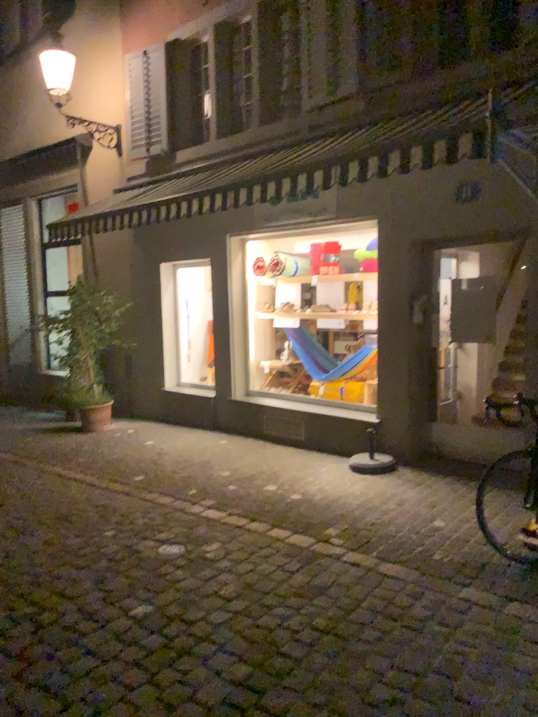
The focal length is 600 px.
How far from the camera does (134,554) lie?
394cm

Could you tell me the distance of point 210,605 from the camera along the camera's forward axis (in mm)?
3250

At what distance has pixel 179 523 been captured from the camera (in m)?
4.48

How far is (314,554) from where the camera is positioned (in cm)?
385

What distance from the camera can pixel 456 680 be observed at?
2.56 meters

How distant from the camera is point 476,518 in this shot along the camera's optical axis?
3.62 metres

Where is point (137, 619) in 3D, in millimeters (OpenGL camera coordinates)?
(-684, -1408, -3123)

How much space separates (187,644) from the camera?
2877 millimetres

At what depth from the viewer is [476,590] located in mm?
3320

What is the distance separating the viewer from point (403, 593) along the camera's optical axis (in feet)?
10.9

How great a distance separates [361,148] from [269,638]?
3415 millimetres

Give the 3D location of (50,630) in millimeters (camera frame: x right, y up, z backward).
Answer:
(-1104, -1420, -3025)

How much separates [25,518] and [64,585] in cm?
130

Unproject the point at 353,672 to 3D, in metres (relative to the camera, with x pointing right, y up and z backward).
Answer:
(0.38, -1.42, -2.63)
